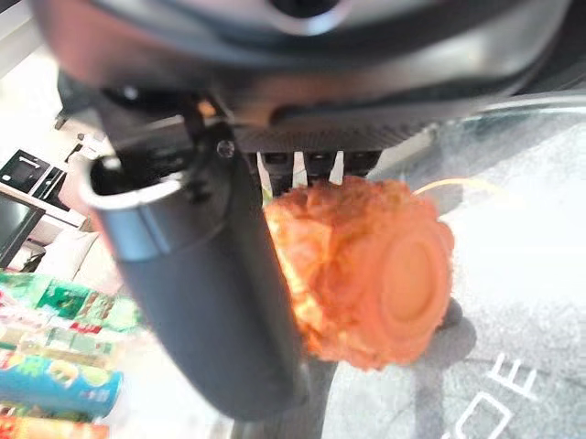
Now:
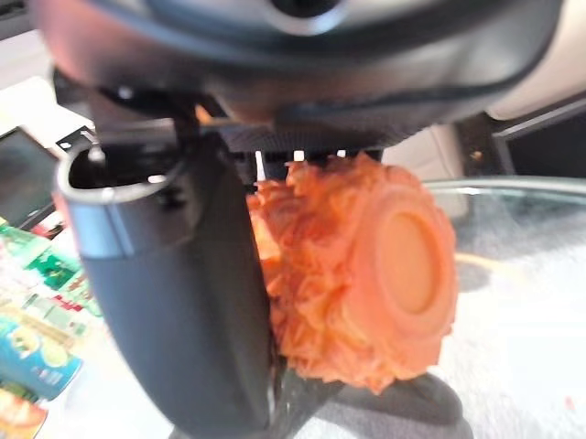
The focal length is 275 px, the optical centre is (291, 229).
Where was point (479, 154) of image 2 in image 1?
hidden
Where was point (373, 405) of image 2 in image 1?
hidden
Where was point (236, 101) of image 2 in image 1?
on the gripper
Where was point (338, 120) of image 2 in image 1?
on the gripper
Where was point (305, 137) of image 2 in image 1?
on the gripper
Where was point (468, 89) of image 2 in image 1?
on the gripper
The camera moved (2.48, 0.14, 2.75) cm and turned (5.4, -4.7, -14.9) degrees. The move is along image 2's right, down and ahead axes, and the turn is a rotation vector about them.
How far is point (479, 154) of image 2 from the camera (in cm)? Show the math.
In image 1: hidden, so can't triangulate
Estimated depth ≈ 49.8 cm
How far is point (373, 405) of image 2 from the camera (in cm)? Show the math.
In image 1: hidden, so can't triangulate
Estimated depth ≈ 12.8 cm
